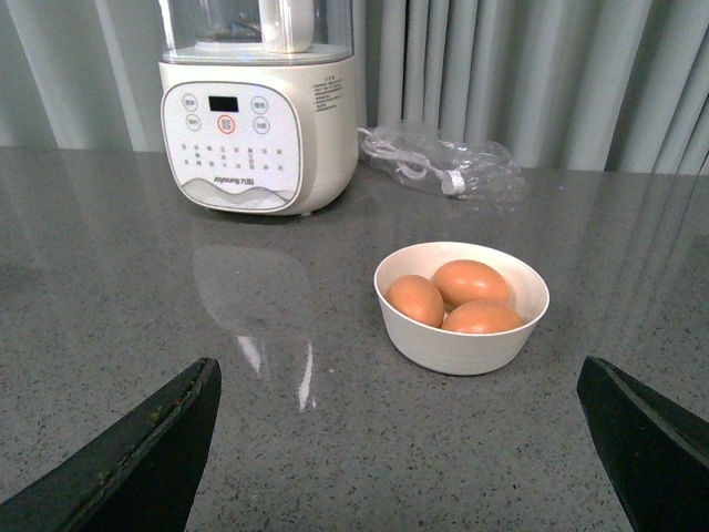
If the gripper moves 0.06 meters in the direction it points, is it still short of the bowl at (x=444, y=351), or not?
Yep.
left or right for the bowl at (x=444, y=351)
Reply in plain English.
Relative to my fingers, the bowl at (x=444, y=351) is on my right.
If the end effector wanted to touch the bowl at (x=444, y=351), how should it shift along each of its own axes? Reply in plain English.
The fingertips will meet the bowl at (x=444, y=351) after a gripper-frame move of 0.047 meters to the right, 0.110 meters down and 0.136 meters forward.
